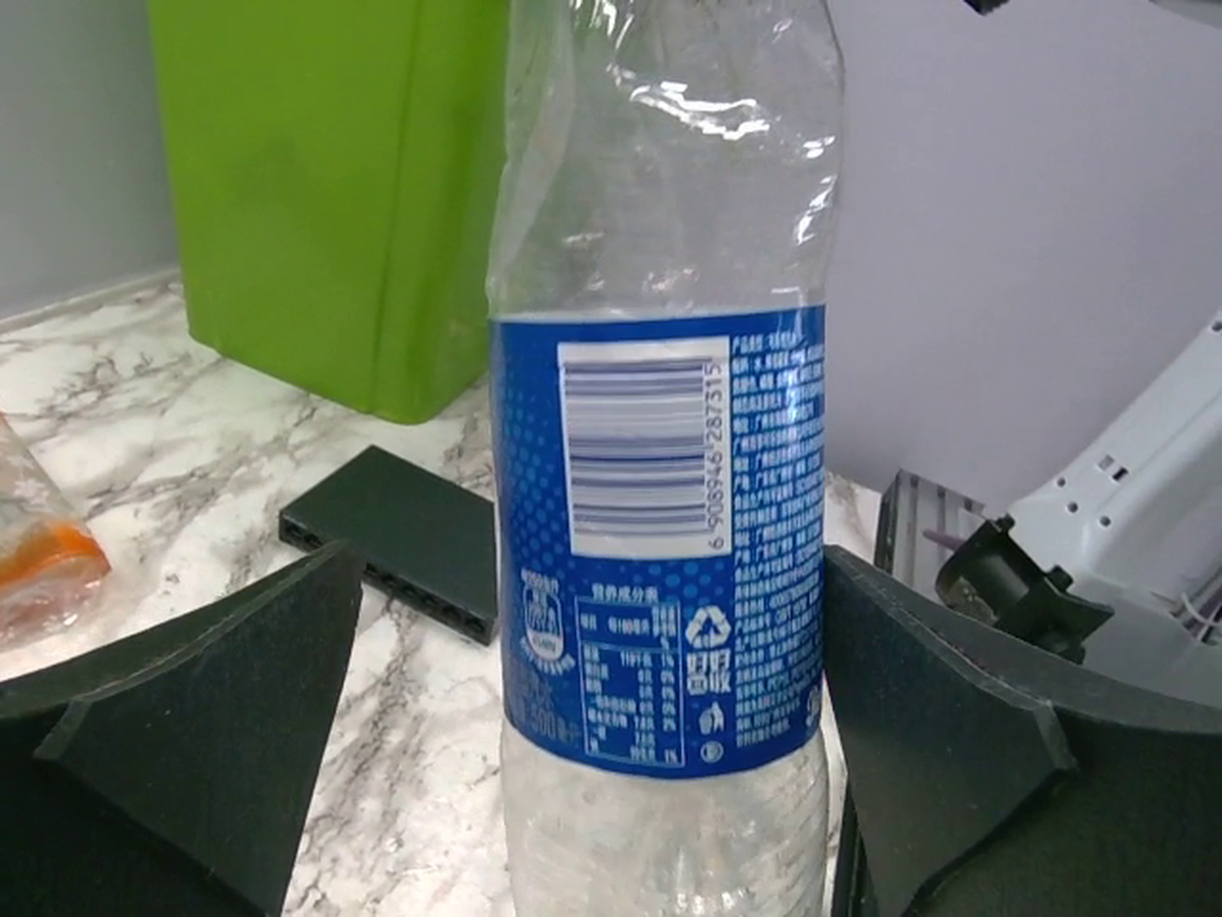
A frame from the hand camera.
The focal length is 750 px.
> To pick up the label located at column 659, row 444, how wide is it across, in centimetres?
5.3 centimetres
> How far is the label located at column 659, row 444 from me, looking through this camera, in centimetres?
10.9 centimetres
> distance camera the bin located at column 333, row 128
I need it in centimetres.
49.7 centimetres
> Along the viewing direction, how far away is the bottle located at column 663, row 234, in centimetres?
10.5 centimetres
